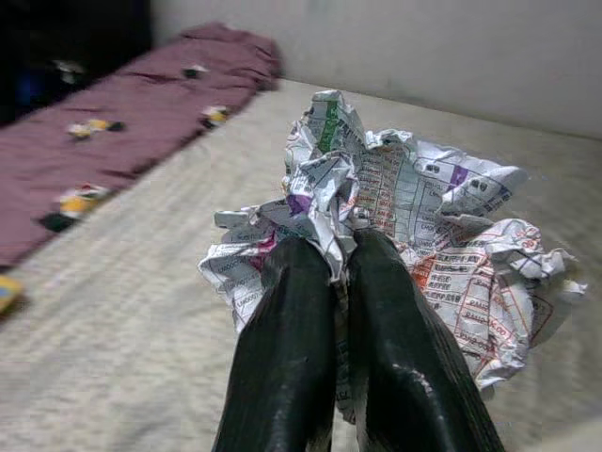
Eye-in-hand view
Seen from the camera, which is farther off, the spot at (x=322, y=196) or the spot at (x=182, y=329)? Reply in plain English. -> The spot at (x=182, y=329), by depth.
For this image, is the camera closer to the spot at (x=143, y=137) or not, when compared with the spot at (x=71, y=409)? -> No.
Guess how far the spot at (x=421, y=200) is from the lens. Use m. Reply in plain English. -> Maybe 0.126 m.
What's the camera depth reading for the spot at (x=381, y=143)? Use m. Reply in plain English. -> It's 0.122 m away.
Estimate the true distance between the spot at (x=56, y=419) and the spot at (x=182, y=329). Use m. Reply in plain English. -> Approximately 0.168 m.
If you stretched a string from the spot at (x=71, y=409) straight to the spot at (x=381, y=143), how long would it be? Use m. Reply in plain English. -> About 0.498 m.
